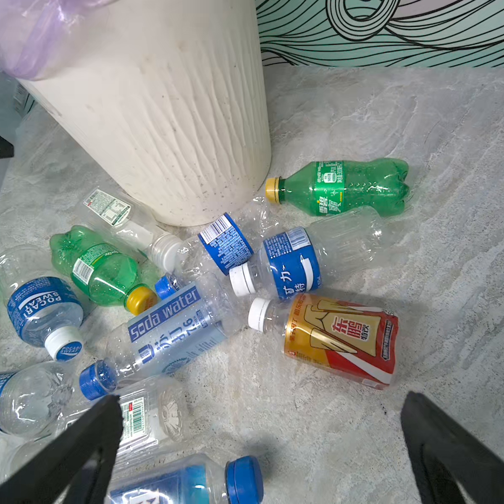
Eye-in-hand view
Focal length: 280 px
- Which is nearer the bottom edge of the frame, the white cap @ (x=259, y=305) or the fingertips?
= the fingertips
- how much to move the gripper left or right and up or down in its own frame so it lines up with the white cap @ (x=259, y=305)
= right 0.1cm, down 8.2cm
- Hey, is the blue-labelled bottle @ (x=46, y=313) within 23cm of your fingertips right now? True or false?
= false
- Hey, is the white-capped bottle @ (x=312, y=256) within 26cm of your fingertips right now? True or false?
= true
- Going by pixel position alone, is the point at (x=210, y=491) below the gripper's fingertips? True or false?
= true
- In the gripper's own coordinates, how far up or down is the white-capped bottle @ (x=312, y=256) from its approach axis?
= down 4.1cm
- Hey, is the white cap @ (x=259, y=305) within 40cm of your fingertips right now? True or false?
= true
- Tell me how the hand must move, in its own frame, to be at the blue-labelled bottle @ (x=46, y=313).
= left 22.8cm, down 10.9cm, forward 18.3cm
